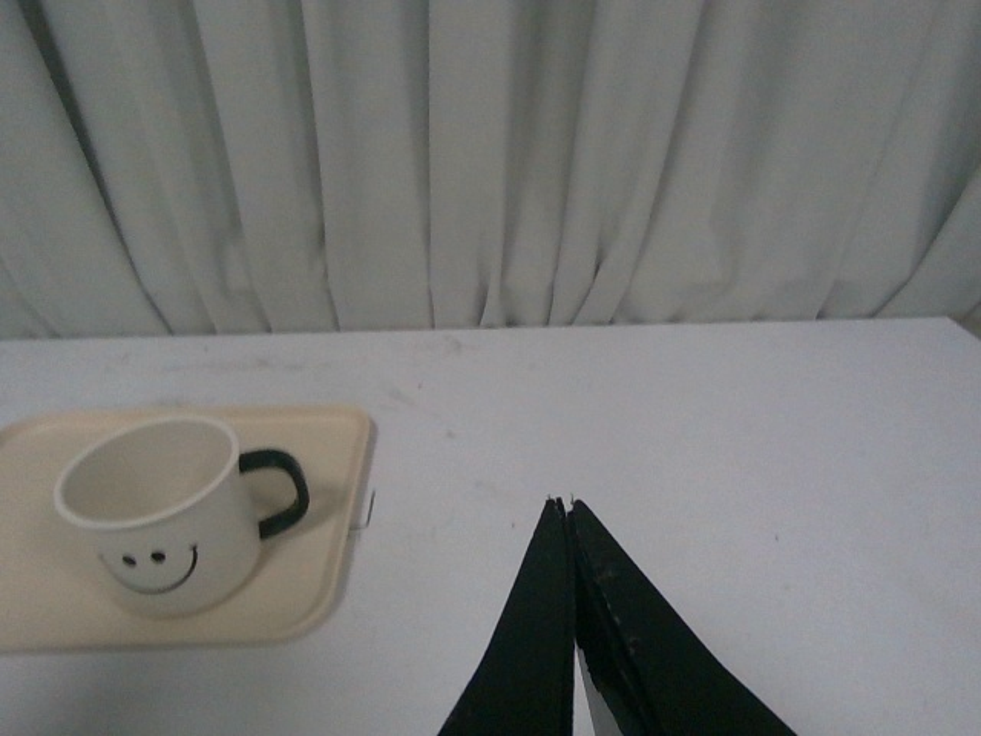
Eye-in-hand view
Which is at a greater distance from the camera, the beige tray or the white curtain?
The white curtain
